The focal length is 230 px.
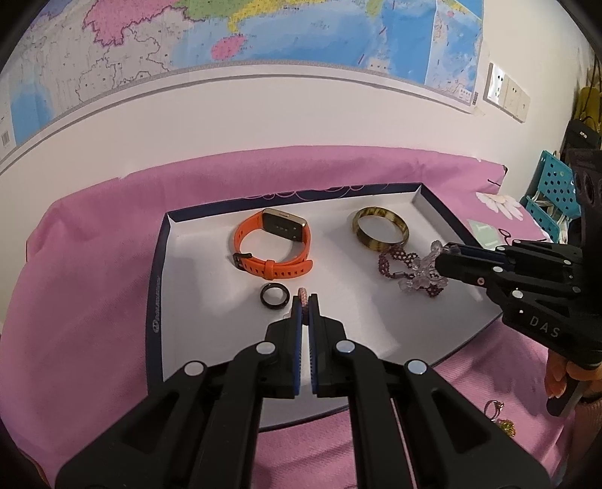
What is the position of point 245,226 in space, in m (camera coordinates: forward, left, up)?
(0.210, 0.053, 0.015)

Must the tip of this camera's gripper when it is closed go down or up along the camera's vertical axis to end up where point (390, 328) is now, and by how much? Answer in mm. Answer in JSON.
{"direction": "down", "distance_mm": 32}

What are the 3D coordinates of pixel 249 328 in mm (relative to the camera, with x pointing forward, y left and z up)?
(156, 38, -62)

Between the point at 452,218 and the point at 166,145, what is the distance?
355 millimetres

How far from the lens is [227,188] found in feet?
0.88

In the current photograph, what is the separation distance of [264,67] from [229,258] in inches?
8.42

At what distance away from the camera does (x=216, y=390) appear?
0.211 feet

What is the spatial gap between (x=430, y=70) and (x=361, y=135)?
16.7 cm

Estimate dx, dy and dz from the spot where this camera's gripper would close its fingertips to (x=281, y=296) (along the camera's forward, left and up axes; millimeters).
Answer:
(45, 16, -7)

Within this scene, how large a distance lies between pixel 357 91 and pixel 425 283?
0.819 ft

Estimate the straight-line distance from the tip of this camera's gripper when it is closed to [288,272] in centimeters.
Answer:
5.5

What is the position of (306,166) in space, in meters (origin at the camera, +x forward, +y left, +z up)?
(0.287, -0.005, 0.097)

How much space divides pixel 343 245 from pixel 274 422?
0.16 metres

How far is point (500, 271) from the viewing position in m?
0.10

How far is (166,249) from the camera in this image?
0.18 meters

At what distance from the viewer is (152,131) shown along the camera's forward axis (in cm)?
21.3

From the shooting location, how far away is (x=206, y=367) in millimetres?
67

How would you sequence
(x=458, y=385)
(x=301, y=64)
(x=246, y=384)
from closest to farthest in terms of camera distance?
(x=246, y=384)
(x=458, y=385)
(x=301, y=64)

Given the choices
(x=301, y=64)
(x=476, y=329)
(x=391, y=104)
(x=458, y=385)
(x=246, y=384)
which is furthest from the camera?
(x=391, y=104)

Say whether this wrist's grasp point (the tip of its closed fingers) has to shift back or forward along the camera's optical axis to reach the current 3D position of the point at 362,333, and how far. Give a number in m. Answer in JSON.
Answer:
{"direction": "forward", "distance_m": 0.029}

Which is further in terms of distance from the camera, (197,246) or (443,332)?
(197,246)

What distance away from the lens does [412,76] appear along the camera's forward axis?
24.7cm

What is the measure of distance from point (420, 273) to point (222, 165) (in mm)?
243

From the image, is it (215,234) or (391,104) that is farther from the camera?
(391,104)

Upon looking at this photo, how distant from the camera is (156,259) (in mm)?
157

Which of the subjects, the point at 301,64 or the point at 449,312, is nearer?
the point at 449,312

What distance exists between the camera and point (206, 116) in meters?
0.23
